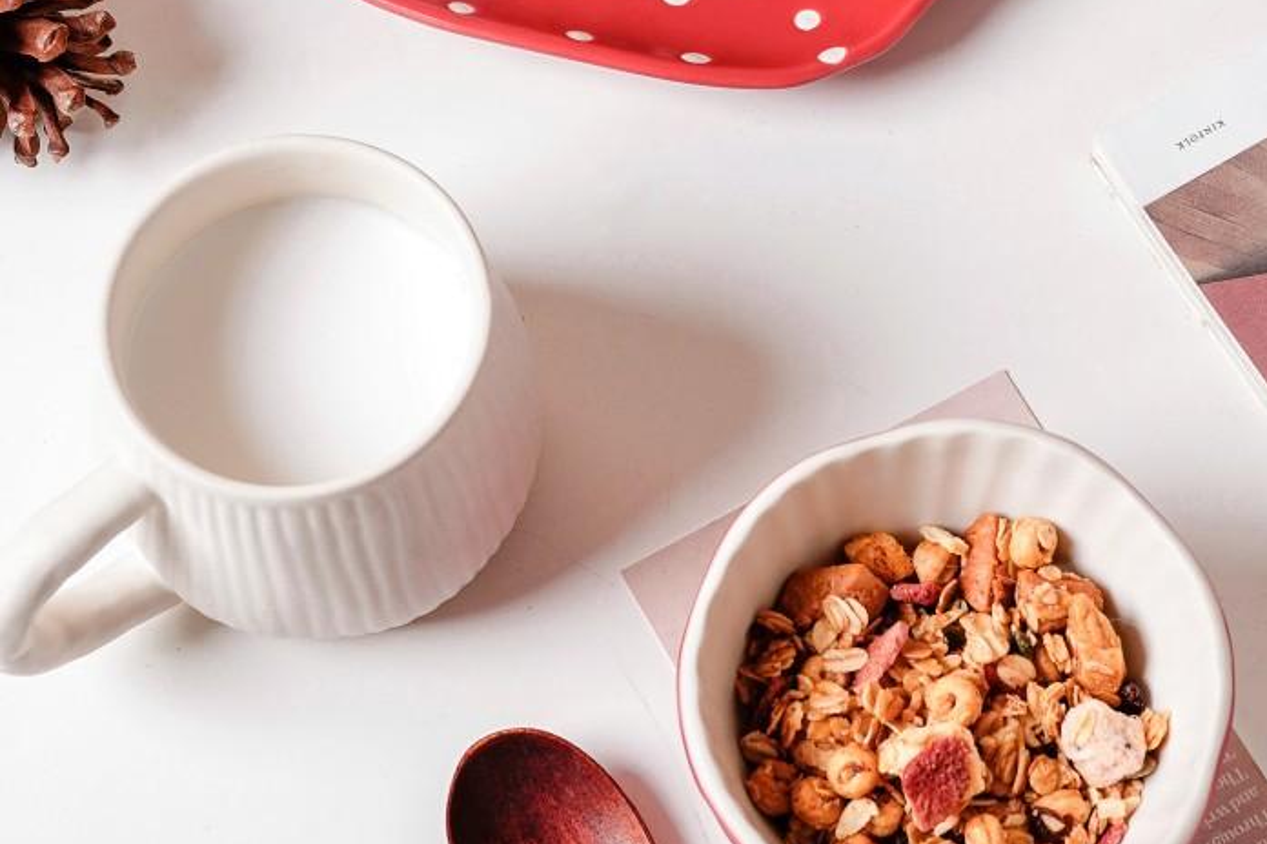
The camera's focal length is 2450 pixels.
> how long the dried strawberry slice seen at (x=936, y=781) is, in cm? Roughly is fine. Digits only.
2
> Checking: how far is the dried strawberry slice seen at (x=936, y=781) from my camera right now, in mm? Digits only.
503
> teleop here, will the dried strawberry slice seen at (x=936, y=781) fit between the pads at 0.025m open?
yes
